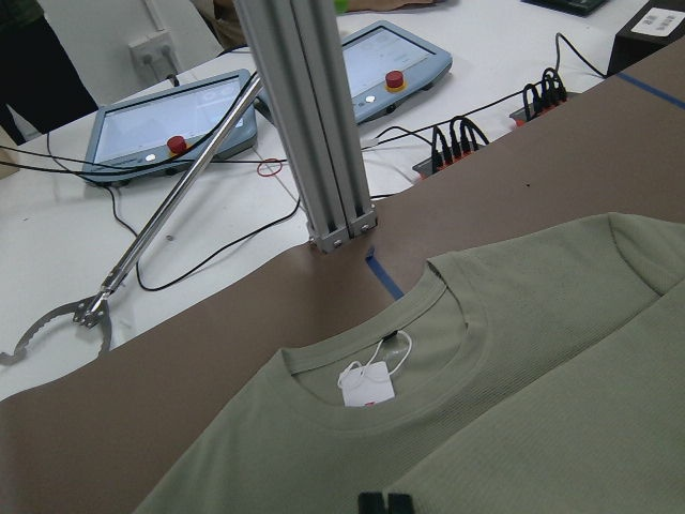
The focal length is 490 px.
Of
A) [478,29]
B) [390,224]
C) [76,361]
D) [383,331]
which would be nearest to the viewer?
[383,331]

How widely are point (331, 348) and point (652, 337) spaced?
0.836ft

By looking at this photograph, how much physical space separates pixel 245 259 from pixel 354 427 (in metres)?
0.341

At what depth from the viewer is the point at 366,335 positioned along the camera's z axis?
0.435 m

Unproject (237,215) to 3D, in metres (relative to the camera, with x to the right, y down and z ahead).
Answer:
(-0.157, -0.058, 0.726)

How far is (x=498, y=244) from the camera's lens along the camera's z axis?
0.473 meters

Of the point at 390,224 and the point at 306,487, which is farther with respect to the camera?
the point at 390,224

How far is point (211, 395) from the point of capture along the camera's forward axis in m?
0.426

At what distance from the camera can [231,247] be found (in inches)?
27.03

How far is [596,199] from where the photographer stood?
0.489 meters

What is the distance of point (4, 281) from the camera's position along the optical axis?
723 millimetres

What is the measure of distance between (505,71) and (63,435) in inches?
31.63

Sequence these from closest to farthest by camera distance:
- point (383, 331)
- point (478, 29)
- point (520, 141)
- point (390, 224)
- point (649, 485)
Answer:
point (649, 485), point (383, 331), point (390, 224), point (520, 141), point (478, 29)

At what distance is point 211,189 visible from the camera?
77.7cm

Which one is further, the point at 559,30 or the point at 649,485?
the point at 559,30

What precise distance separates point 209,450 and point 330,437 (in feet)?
0.320

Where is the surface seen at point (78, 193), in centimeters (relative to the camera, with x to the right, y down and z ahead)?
(-44.5, -10.4, 82.9)

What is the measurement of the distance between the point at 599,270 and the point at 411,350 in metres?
0.182

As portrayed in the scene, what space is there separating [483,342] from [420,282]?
83 mm

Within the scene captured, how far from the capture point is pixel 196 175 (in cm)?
72.7

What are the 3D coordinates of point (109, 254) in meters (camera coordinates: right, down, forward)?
(-0.340, -0.002, 0.719)

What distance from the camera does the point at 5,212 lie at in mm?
832
